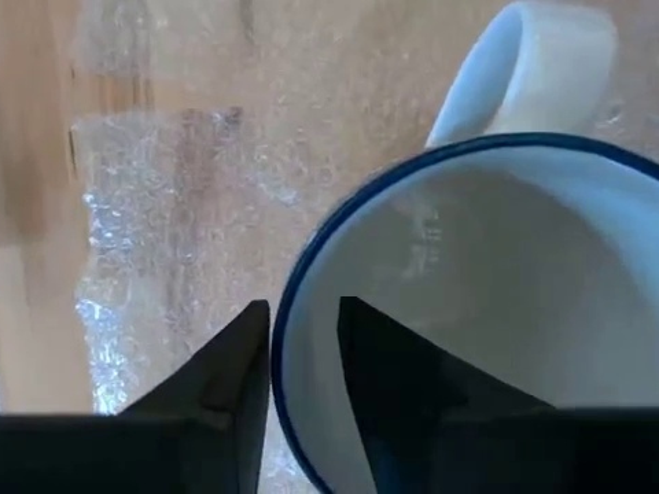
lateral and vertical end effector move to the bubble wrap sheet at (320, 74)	Right 0.4 in and up 2.3 in.
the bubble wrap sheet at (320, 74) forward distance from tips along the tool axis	3.5 in.
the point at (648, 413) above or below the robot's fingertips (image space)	Below.
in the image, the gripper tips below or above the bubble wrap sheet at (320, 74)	Below.
